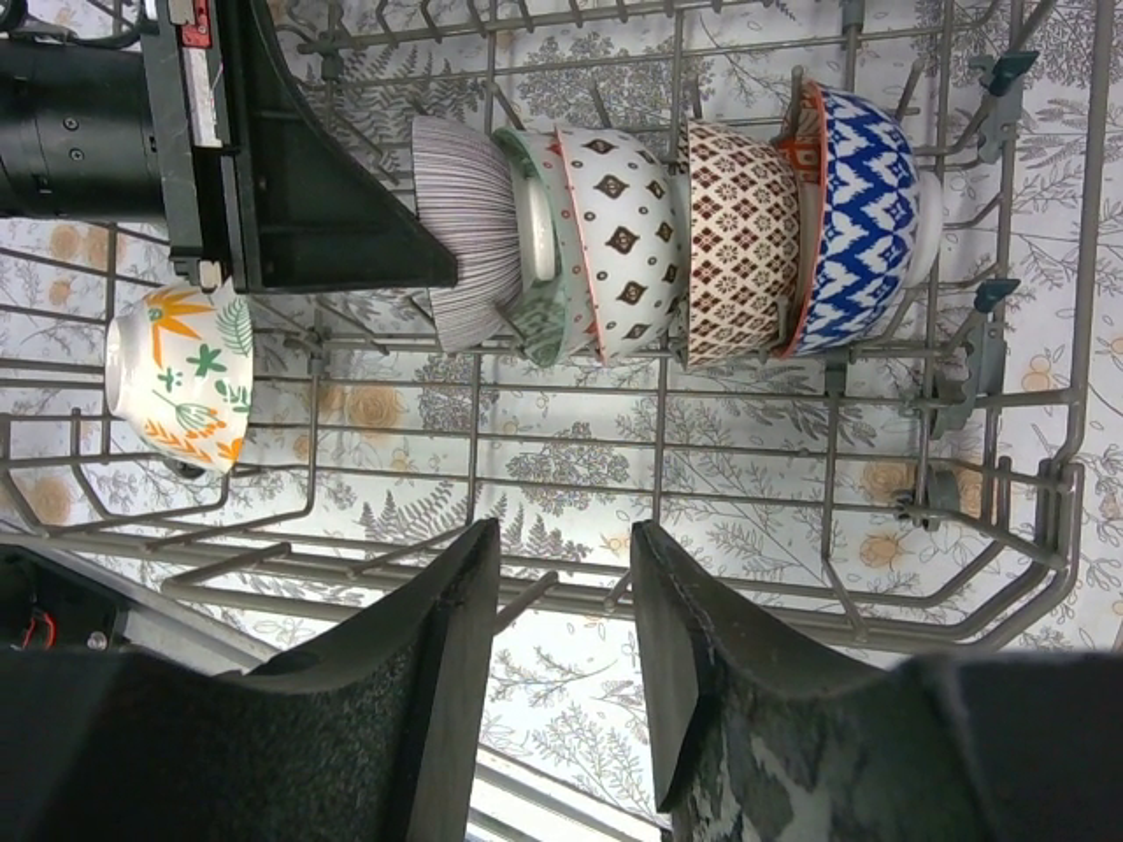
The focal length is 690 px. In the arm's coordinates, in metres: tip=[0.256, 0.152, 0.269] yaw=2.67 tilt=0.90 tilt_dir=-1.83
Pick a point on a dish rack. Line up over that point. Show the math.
Dish rack: pixel (692, 472)
Spot straight below the gripper: (689, 460)
Error right in the picture ≈ 0.001 m
Error up in the picture ≈ -0.007 m
Picture right, in the arm's axes = (cos(yaw), sin(yaw)) = (cos(2.67), sin(2.67)) = (-0.891, 0.454)
Picture up, in the arm's axes = (-sin(yaw), cos(yaw)) = (-0.454, -0.891)
Move = error right × picture right + error up × picture up = 0.001 × (-0.891, 0.454) + (-0.007) × (-0.454, -0.891) = (0.002, 0.007) m
Goal = tip + move = (0.256, 0.152) + (0.002, 0.007) = (0.258, 0.159) m
Distance to move = √(0.002² + 0.007²) = 0.007 m
Already lined up (within 0.02 m)? 0.007 < 0.02, so yes
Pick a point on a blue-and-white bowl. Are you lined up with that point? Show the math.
Blue-and-white bowl: pixel (871, 202)
Spot straight below the gripper: (689, 460)
Error right in the picture ≈ 0.080 m
Error up in the picture ≈ 0.100 m
Picture right, in the arm's axes = (cos(yaw), sin(yaw)) = (cos(2.67), sin(2.67)) = (-0.891, 0.454)
Picture up, in the arm's axes = (-sin(yaw), cos(yaw)) = (-0.454, -0.891)
Move = error right × picture right + error up × picture up = 0.080 × (-0.891, 0.454) + 0.100 × (-0.454, -0.891) = (-0.117, -0.053) m
Goal = tip + move = (0.256, 0.152) + (-0.117, -0.053) = (0.139, 0.099) m
Distance to move = √((-0.117)² + (-0.053)²) = 0.128 m
Lined up (within 0.02 m)? 0.128 ≥ 0.02, so no
